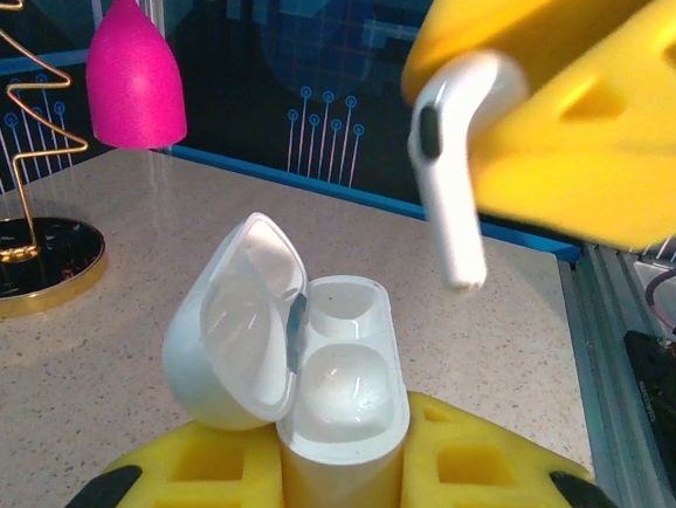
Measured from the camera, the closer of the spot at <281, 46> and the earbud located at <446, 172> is the earbud located at <446, 172>.
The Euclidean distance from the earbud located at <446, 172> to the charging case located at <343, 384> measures 36 millimeters.
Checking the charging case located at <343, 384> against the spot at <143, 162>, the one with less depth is the charging case located at <343, 384>.
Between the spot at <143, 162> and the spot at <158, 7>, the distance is 239 millimeters.
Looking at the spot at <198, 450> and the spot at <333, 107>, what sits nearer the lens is the spot at <198, 450>.
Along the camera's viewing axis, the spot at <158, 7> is 699 millimeters out.
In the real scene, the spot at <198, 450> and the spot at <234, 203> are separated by 592 millimeters, point to point.
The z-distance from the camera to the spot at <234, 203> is 637 millimeters.
